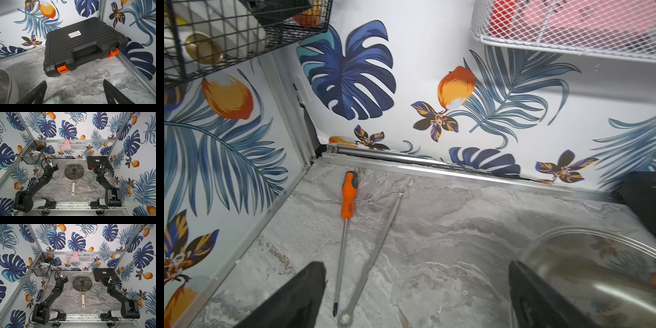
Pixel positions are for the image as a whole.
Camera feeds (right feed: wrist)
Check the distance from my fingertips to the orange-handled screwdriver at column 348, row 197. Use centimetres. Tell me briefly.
Estimated at 33.5 cm.
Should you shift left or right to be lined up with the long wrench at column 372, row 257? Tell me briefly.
The answer is left.
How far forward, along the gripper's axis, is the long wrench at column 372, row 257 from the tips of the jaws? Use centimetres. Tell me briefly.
Still 16.4 cm.
